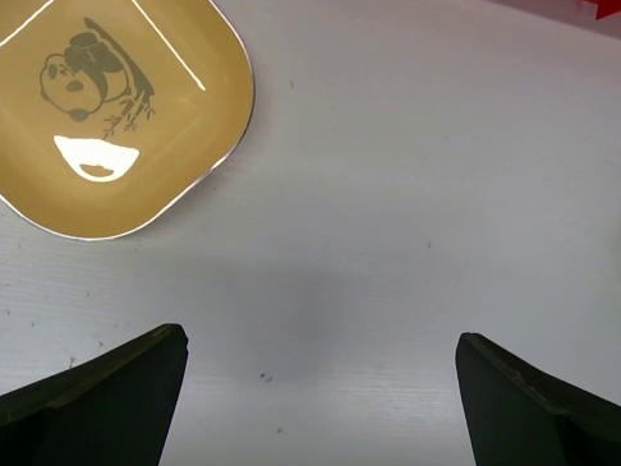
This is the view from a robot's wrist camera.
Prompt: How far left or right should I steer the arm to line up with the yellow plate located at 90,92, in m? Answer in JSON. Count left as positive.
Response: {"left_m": 0.130}

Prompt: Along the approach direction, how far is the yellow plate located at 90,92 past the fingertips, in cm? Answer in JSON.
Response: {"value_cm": 16.7}

